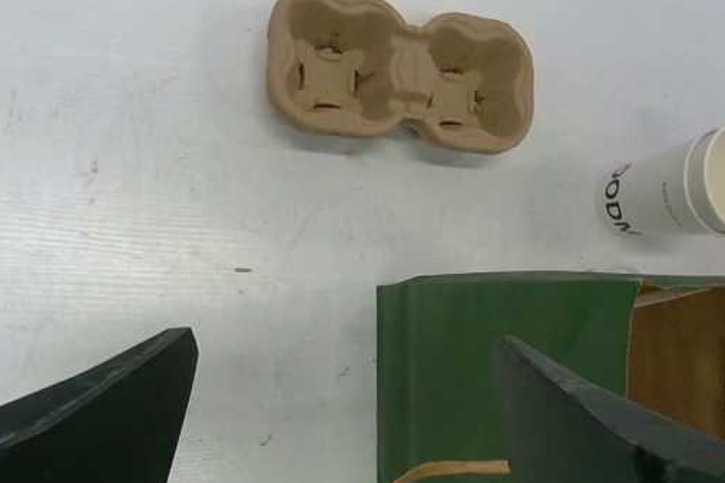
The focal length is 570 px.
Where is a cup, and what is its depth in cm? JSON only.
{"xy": [717, 184], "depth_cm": 44.1}
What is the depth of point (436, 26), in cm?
42.0
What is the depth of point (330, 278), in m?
0.45
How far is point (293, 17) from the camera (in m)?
0.39
